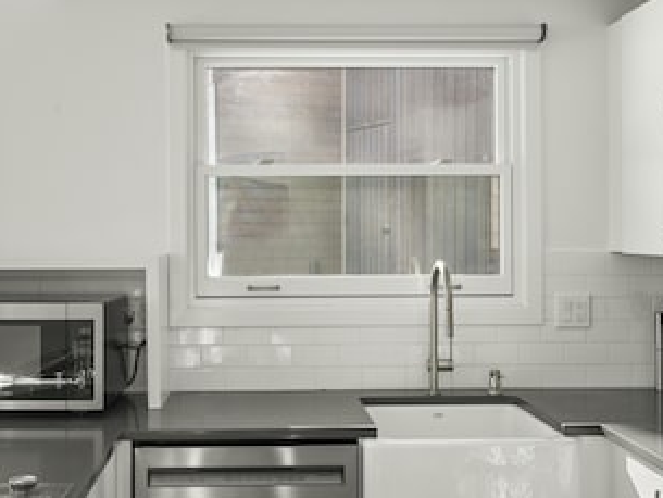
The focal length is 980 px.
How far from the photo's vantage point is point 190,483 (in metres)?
2.54

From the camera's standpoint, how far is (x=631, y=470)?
97.8 inches

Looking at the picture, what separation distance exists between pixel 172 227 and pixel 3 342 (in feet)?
2.23

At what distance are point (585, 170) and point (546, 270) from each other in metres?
0.35

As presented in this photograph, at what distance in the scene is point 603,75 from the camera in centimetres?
327

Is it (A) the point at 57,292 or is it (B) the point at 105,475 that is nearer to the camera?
(B) the point at 105,475

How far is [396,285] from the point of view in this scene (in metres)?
3.30

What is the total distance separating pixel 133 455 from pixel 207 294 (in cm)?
82

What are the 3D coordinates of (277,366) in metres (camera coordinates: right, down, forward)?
(-0.18, 0.38, 3.18)

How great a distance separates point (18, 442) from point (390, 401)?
1.16 m

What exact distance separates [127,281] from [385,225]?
881mm

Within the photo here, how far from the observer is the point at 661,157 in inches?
111

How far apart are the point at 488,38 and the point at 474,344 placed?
99cm

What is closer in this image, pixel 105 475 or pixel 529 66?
pixel 105 475

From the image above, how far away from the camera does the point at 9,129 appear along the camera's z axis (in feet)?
10.1

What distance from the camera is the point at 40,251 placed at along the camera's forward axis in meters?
3.10

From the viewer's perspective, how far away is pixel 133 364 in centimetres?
311

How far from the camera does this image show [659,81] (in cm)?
284

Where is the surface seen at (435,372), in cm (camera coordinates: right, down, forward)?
(32, 39, 309)

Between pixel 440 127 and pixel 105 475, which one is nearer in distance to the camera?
pixel 105 475

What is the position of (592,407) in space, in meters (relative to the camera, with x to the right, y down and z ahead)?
(0.75, 0.46, 2.90)
